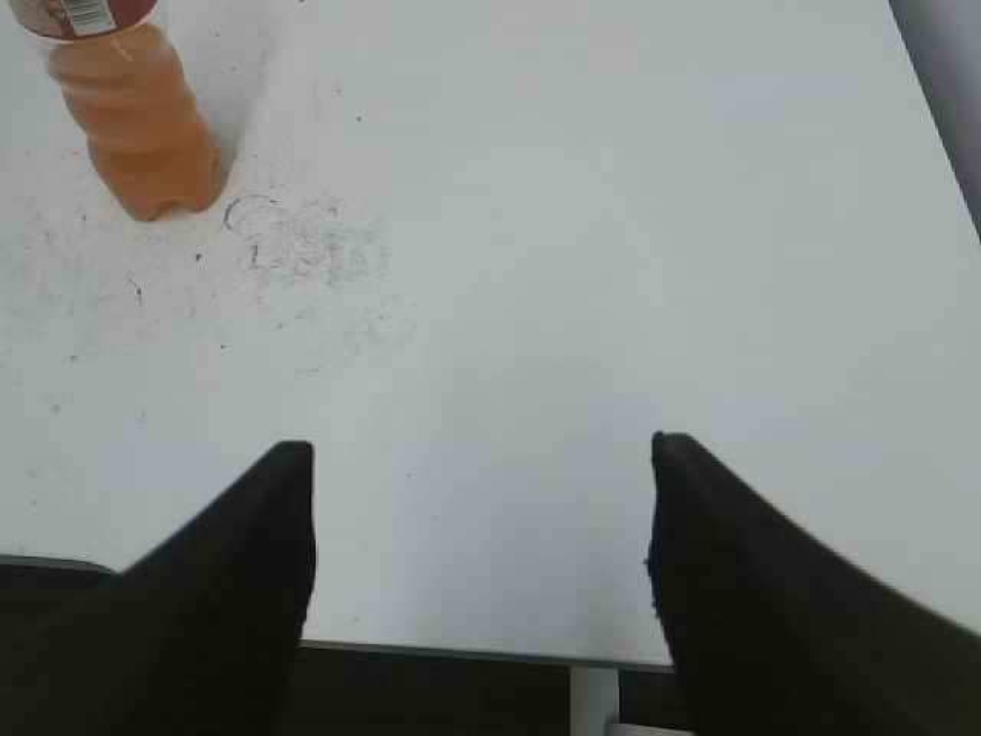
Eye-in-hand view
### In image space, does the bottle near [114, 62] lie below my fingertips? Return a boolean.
false

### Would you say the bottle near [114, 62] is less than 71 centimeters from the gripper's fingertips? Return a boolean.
true

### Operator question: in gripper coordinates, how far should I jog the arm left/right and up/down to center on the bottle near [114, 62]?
14.9 centimeters left, 4.8 centimeters up

